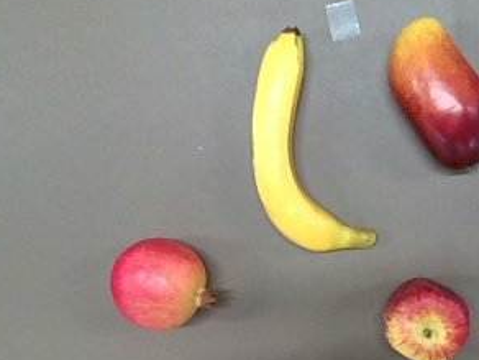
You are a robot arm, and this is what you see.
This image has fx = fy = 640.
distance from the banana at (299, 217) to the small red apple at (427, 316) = 0.132 m
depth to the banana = 0.530 m
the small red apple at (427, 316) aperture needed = 0.069 m
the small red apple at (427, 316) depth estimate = 0.507 m
